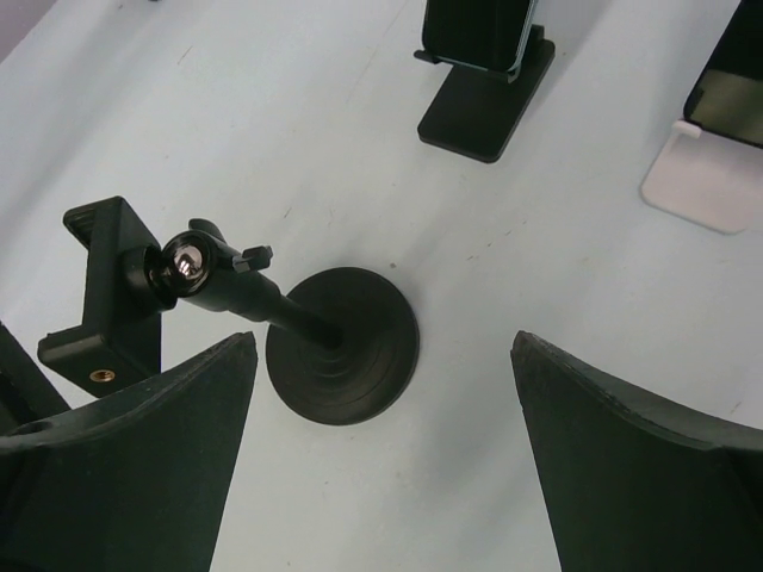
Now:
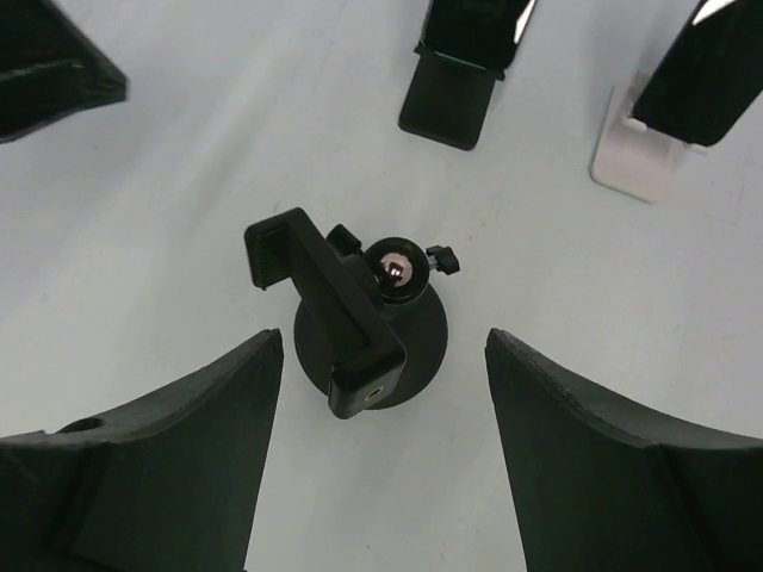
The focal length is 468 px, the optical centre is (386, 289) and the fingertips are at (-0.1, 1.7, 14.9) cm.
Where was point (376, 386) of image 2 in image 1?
[101, 369]
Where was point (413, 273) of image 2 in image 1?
[201, 265]
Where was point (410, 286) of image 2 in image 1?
[197, 280]
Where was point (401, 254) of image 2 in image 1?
[194, 246]
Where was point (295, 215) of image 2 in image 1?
[108, 203]
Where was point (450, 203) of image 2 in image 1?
[455, 219]
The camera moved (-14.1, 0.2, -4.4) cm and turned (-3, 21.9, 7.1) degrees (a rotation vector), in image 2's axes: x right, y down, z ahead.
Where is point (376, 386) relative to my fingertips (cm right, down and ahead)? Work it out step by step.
Same point in image 1: (101, 369)
Lens distortion: small
Without the rotation = (101, 369) rotated by (3, -21.9, -7.1) degrees = (-214, 434)
Shift in x = -214 - 376 = -590 px
Pixels from centre = -214 - 386 = -600 px
Depth = (focal length * move right - pixels from centre * move ahead) / shift = (468 * (-14.1) - (-600) * (-4.4)) / (-590) = (-6598.8 - 2640) / (-590) = -9238.8 / (-590) = 15.7 cm
Right of the camera = (x - centre x) * depth / focal length = (376 - 386) * 15.7 / 468 = -0.3 cm
Down from the camera = (y - centre y) * depth / focal length = (386 - 289) * 15.7 / 468 = 3.3 cm
From the fingertips = (right, down, depth) - fingertips = (-0.3, 3.3, 15.7) - (-0.1, 1.7, 14.9) = (-0.2, 1.6, 0.8) cm
If I closed now, would that point be between the fingertips? maybe
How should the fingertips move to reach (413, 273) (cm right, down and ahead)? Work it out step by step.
Same point in image 1: (201, 265)
Lens distortion: small
Without the rotation = (201, 265) rotated by (3, -21.9, -7.1) degrees = (-62, 273)
Shift in x = -62 - 413 = -475 px
Pixels from centre = -62 - 386 = -448 px
Depth = (focal length * move right - pixels from centre * move ahead) / shift = (468 * (-14.1) - (-448) * (-4.4)) / (-475) = (-6598.8 - 1971.2) / (-475) = -8570 / (-475) = 18.0 cm
Right of the camera = (x - centre x) * depth / focal length = (413 - 386) * 18.0 / 468 = 1.0 cm
Down from the camera = (y - centre y) * depth / focal length = (273 - 289) * 18.0 / 468 = -0.6 cm
From the fingertips = (right, down, depth) - fingertips = (1.0, -0.6, 18.0) - (-0.1, 1.7, 14.9) = (1.1, -2.3, 3.1) cm
If I closed now, would that point be between the fingertips? no
